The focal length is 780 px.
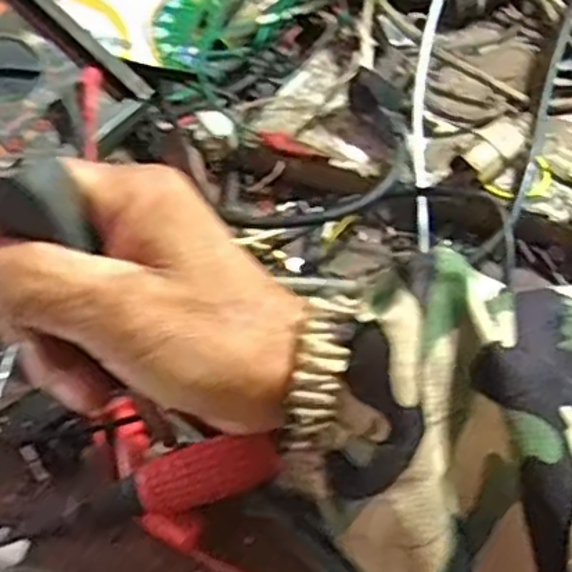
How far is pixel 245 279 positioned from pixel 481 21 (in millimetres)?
360

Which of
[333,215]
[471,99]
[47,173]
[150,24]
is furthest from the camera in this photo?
[150,24]

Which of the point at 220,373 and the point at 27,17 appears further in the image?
the point at 27,17

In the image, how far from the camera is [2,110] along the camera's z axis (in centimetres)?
47.1

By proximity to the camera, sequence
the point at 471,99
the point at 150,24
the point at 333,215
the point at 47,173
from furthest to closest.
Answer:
the point at 150,24, the point at 471,99, the point at 333,215, the point at 47,173

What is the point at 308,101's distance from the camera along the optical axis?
1.623ft

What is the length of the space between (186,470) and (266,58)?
1.063 feet

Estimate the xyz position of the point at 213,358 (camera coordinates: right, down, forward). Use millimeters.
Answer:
(-22, 22, 256)

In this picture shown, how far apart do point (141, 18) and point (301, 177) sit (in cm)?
17.8

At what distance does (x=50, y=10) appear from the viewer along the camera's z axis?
48.2cm

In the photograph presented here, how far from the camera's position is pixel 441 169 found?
0.427 m

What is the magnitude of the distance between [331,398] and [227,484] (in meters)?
0.078

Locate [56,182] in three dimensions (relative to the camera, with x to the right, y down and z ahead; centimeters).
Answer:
(-7.3, -3.4, 25.7)

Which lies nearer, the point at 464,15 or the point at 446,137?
the point at 446,137

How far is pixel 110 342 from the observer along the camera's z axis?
0.831 ft

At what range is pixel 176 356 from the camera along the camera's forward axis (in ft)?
0.836

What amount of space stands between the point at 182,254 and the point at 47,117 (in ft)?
0.839

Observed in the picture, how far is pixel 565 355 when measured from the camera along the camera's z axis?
10.74 inches

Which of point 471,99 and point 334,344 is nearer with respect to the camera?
point 334,344

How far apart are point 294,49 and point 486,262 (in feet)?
0.804

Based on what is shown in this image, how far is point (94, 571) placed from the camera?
13.53 inches

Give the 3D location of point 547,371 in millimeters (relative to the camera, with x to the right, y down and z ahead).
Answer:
(90, 29, 268)

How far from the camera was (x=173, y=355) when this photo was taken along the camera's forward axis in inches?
10.02
